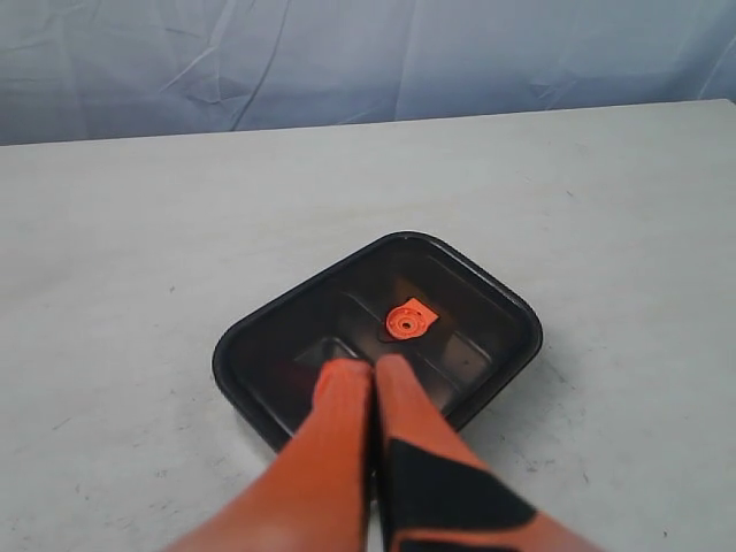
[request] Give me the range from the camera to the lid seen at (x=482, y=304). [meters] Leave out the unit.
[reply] 0.413
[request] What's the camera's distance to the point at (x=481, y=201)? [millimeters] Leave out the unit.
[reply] 631
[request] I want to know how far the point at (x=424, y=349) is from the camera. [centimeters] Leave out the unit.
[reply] 38.7
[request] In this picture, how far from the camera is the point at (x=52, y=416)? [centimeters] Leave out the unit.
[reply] 38.7
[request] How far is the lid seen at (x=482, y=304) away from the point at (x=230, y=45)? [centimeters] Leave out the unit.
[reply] 43.2
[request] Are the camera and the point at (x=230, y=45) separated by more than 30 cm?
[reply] yes
